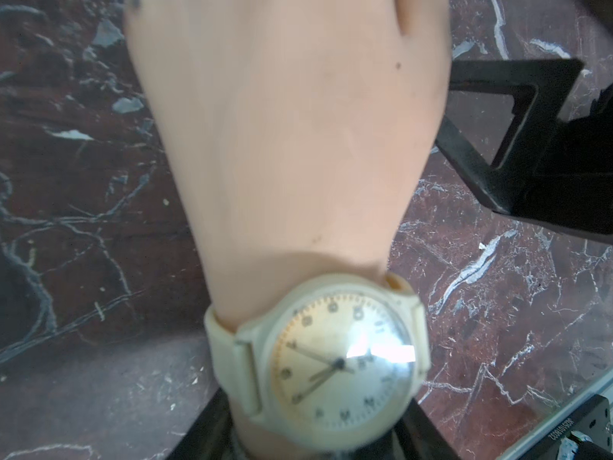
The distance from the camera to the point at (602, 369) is 338 mm.
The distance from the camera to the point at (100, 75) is 127 mm.
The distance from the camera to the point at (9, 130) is 115 mm.
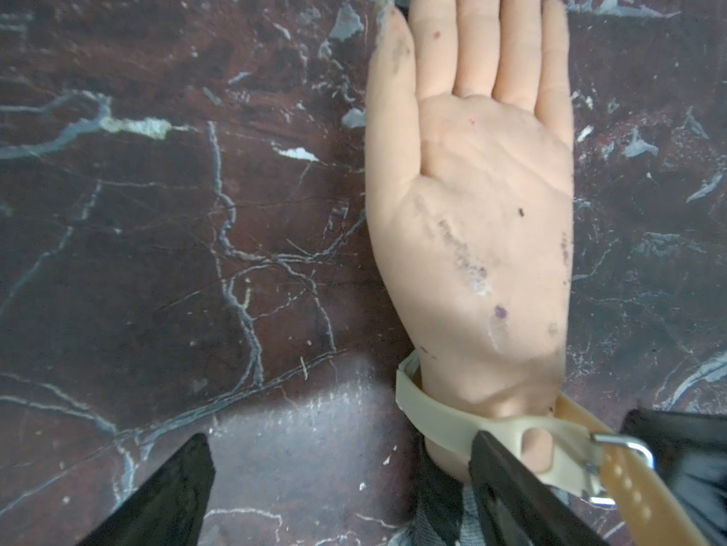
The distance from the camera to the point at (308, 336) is 124 mm.
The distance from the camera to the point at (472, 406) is 102 mm.
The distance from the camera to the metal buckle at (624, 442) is 91 mm.
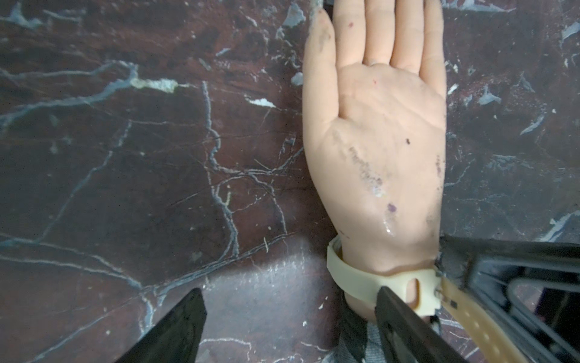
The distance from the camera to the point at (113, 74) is 97 mm.
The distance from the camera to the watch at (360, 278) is 102 mm.
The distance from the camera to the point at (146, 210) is 107 mm.
